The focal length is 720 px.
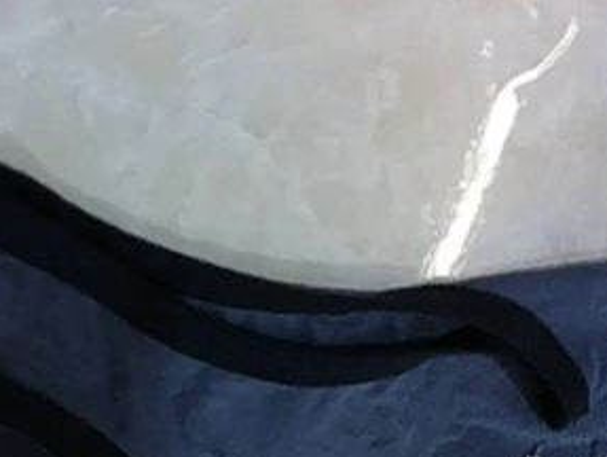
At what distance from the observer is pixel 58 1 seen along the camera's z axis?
19.4 cm

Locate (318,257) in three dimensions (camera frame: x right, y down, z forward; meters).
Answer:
(0.005, 0.010, 0.249)

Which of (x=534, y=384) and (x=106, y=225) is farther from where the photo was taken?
(x=534, y=384)

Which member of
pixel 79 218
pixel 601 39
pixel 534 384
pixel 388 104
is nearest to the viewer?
pixel 79 218

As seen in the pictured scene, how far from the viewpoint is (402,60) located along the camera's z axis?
240 mm

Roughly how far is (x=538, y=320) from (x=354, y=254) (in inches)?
3.48

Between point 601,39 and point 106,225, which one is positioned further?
point 601,39

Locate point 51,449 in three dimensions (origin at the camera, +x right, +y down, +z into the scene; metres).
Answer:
(-0.083, 0.075, 0.225)

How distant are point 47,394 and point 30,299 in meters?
0.035

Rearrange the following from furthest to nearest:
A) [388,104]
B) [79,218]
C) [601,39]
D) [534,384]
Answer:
[534,384] → [601,39] → [388,104] → [79,218]

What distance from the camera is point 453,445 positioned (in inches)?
11.66

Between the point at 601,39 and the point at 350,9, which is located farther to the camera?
the point at 601,39

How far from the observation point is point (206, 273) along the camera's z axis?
23.4cm

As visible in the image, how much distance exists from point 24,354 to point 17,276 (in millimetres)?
27

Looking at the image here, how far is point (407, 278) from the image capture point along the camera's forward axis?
265 mm

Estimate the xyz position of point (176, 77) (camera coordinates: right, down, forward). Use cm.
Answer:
(-3.8, -4.6, 21.4)

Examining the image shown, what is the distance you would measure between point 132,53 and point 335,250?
0.097 meters

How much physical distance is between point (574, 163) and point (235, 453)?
0.576 feet

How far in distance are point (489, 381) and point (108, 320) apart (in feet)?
0.517

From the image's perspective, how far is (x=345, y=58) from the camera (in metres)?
0.232

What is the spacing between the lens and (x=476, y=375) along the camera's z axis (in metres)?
0.285

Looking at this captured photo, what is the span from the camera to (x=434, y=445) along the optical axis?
0.293m

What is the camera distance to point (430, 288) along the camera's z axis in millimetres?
268
